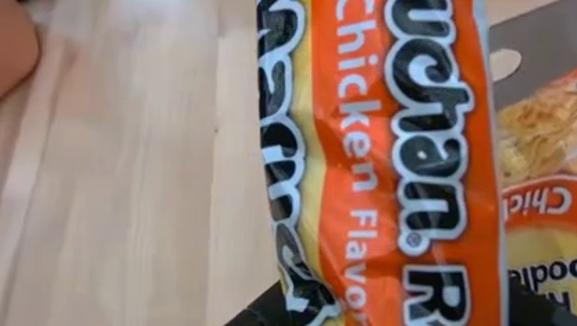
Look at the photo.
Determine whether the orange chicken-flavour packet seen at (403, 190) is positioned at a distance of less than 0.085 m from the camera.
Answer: yes
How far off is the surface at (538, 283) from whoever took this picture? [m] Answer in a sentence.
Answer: The camera's distance to the surface at (538, 283) comes out to 0.137 m.
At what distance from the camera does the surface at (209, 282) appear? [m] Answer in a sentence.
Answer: The camera's distance to the surface at (209, 282) comes out to 0.281 m.
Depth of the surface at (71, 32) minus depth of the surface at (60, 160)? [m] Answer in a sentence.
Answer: Along the optical axis, the surface at (71, 32) is offset behind the surface at (60, 160) by 0.101 m.
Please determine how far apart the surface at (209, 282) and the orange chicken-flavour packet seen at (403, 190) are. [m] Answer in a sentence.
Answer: The segment joining the surface at (209, 282) and the orange chicken-flavour packet seen at (403, 190) has a length of 0.245 m.
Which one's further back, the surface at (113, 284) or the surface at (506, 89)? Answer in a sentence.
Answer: Between the surface at (113, 284) and the surface at (506, 89), the one lying at greater depth is the surface at (113, 284).
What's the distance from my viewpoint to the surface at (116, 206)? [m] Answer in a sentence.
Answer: From the lens, the surface at (116, 206) is about 0.353 m away.
